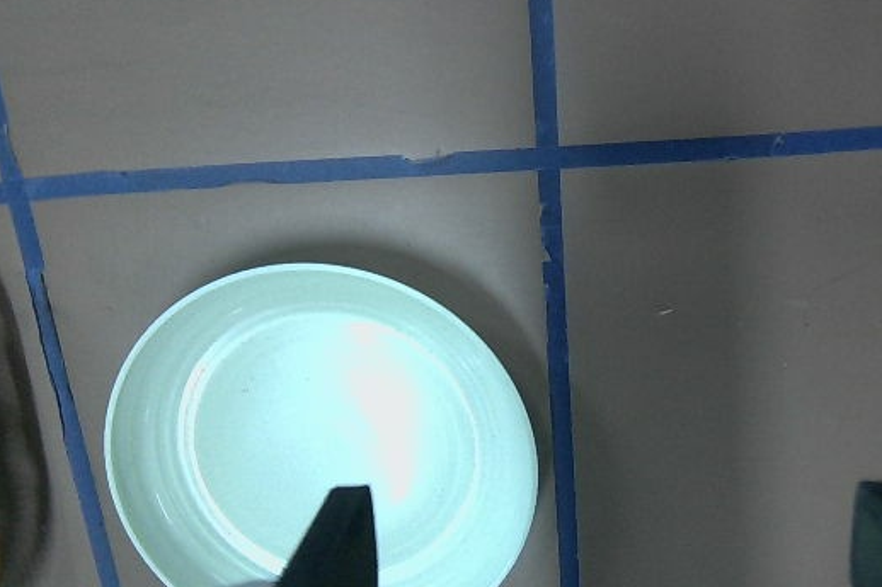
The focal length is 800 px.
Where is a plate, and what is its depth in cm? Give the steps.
Pixel: (293, 381)
Edge pixels: (113, 389), (533, 512)
Size in the image = √((533 − 113)² + (512 − 389)²) = 438 px
True size ≈ 19.6 cm
Distance from the camera = focal length × true size / size in the image = 800 × 19.6 / 438 = 35.8 cm
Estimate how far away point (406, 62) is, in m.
0.338
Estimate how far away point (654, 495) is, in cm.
39.4
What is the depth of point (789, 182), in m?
0.350
